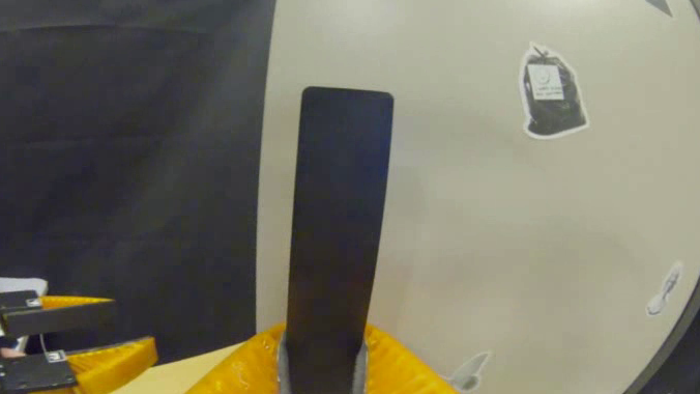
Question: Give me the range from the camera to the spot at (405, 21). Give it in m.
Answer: Approximately 0.149 metres.

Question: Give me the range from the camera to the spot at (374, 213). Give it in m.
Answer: Approximately 0.124 metres.

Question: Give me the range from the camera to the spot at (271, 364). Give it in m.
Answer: Approximately 0.109 metres.

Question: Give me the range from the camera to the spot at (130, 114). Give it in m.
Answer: Approximately 0.687 metres.

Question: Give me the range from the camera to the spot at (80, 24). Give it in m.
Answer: Approximately 0.550 metres.

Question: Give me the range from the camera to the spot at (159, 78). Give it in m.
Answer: Approximately 0.714 metres.

